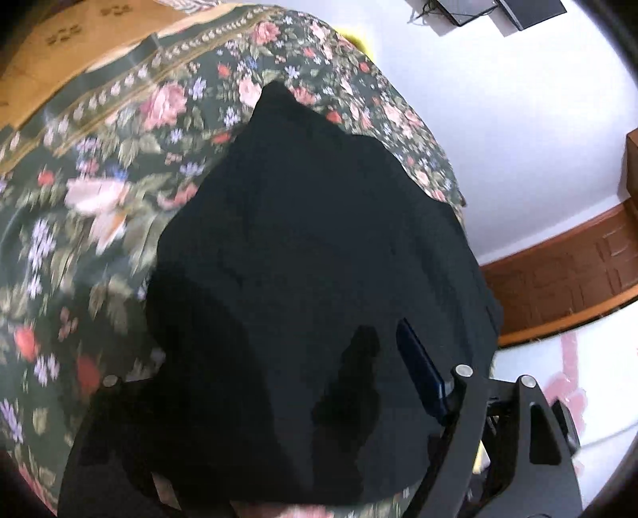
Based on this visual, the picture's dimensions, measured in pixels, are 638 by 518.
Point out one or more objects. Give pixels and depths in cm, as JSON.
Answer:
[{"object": "black garment", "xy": [319, 279], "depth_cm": 12.9}]

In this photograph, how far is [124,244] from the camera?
9.3 centimetres

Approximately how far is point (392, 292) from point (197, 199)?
0.421 feet

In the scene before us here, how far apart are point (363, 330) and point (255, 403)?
6.8 cm

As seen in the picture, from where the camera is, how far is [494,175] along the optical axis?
1309 millimetres

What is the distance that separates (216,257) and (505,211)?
2.146 metres

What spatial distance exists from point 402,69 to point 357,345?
1.345 meters

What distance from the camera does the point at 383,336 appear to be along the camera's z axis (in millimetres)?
132

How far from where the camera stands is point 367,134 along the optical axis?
15.37 inches

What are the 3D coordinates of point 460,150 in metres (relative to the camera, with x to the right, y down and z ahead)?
(0.887, -0.671, 1.245)

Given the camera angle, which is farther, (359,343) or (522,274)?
(522,274)

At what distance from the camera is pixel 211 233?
109mm

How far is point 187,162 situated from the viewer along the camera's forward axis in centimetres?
19.5

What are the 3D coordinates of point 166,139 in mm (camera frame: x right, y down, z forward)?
(-157, -121, 195)

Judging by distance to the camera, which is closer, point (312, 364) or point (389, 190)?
point (312, 364)

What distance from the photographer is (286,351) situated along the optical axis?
104 millimetres

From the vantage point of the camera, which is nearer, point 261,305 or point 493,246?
point 261,305

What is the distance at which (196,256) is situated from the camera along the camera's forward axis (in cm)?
10.1
